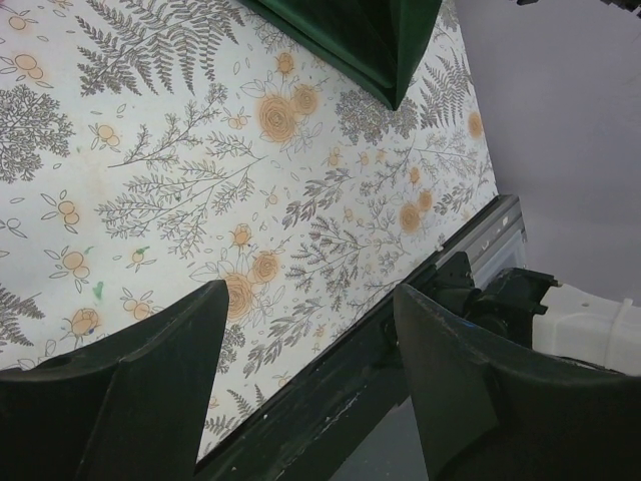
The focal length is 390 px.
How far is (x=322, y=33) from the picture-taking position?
0.384 meters

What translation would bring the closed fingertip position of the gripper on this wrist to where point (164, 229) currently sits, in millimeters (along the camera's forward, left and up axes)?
(162, 116, 29)

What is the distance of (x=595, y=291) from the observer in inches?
26.11

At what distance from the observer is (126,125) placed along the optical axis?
0.292 meters

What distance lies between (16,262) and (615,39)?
0.681 m

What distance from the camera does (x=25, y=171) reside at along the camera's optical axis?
25.3cm

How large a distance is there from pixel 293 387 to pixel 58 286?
0.763ft

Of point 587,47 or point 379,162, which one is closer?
point 379,162

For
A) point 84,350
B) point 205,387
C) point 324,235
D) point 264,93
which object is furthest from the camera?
point 324,235

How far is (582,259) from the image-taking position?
0.654 meters

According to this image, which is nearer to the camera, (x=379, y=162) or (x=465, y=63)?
(x=379, y=162)

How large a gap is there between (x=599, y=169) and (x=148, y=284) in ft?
2.067

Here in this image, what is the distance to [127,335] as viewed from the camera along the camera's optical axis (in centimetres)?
9.2

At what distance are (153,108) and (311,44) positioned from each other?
6.93 inches

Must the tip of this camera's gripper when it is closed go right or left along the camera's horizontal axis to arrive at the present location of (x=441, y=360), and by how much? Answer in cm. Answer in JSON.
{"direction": "right", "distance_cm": 3.3}

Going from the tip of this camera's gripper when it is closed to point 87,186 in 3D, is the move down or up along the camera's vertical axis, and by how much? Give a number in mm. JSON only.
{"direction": "up", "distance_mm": 58}

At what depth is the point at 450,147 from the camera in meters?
0.557

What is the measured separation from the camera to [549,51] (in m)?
0.545

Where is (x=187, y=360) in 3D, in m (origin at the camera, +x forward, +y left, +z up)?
(0.105, 0.034, -0.031)

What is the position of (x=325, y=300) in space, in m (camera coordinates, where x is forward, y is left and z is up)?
(0.417, -0.013, -0.059)

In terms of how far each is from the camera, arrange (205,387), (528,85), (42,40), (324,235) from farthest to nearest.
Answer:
(528,85)
(324,235)
(42,40)
(205,387)

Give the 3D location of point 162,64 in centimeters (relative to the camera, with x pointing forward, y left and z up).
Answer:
(30.7, 11.8, 14.1)

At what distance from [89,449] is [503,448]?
0.069 m

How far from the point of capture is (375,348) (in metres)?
0.467

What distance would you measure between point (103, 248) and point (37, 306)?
0.056 meters

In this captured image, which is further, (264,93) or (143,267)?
(264,93)

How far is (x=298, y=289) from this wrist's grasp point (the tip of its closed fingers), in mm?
247
